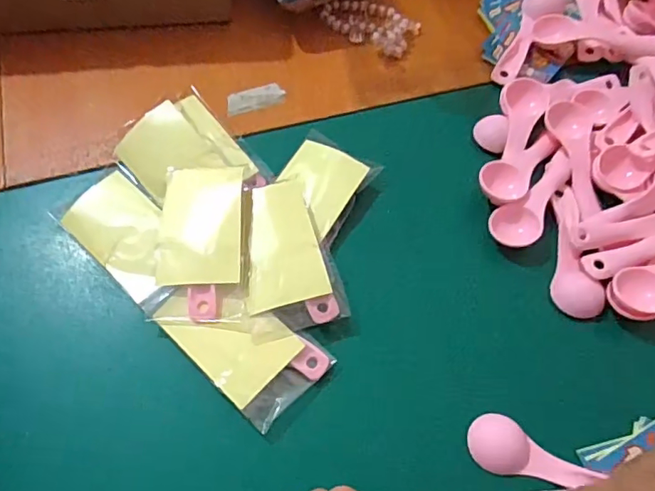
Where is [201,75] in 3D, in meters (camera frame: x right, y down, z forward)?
(-0.116, -0.153, 0.471)

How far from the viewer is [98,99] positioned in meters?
0.449

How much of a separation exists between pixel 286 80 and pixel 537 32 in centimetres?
22.7

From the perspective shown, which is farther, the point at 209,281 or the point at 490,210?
the point at 490,210

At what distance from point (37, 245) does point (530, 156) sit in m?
0.387

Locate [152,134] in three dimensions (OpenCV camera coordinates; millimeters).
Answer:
(-138, -86, 400)

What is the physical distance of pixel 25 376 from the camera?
330mm

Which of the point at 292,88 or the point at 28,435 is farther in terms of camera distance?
the point at 292,88

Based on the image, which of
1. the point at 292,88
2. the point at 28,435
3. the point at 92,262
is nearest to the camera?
the point at 28,435

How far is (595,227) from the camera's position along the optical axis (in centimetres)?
40.0

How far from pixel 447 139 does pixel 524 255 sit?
0.116m

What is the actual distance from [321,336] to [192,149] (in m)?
0.175

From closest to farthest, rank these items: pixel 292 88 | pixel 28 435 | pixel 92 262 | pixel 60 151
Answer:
pixel 28 435
pixel 92 262
pixel 60 151
pixel 292 88

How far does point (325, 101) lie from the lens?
456mm

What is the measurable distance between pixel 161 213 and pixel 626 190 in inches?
13.71

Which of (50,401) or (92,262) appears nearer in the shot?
(50,401)

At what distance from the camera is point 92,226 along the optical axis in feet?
1.229

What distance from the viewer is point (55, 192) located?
15.82 inches

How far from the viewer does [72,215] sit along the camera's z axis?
380 mm

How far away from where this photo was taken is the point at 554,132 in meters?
0.439

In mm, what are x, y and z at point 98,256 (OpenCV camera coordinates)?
(-169, 8, 366)

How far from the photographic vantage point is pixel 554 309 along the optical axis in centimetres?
37.9

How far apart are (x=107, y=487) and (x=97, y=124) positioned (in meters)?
0.294
